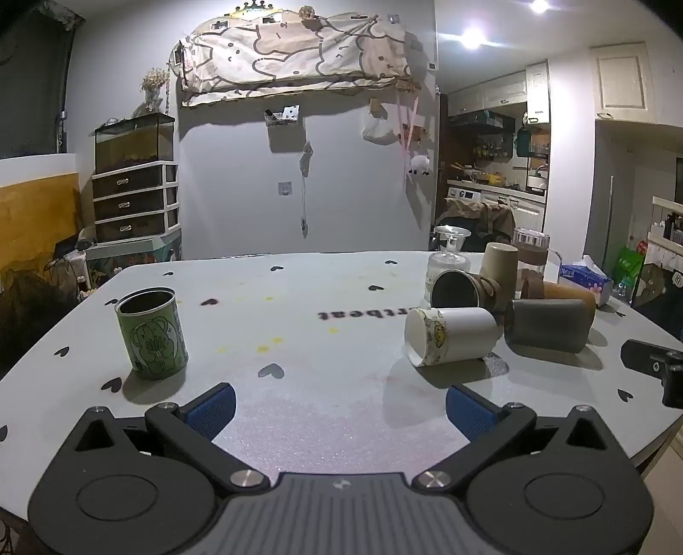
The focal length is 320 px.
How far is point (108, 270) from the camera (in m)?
0.96
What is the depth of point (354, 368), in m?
0.34
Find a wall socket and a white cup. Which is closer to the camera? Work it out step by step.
Wall socket: at (283, 188), depth ≈ 123.7 cm
White cup: at (437, 336), depth ≈ 31.3 cm
Depths: 31.3 < 123.7
Closer to the camera: white cup
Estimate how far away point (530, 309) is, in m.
0.36
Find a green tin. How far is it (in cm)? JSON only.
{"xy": [148, 313], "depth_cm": 27.9}
